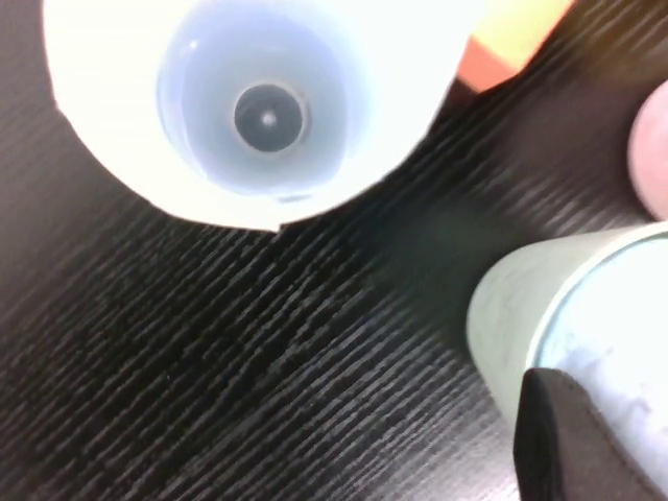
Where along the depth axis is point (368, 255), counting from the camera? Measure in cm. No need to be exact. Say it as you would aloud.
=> twenty-three centimetres
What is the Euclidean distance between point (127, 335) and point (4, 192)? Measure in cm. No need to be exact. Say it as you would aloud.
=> seven centimetres
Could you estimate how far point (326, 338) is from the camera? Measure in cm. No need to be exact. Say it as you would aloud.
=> twenty-three centimetres
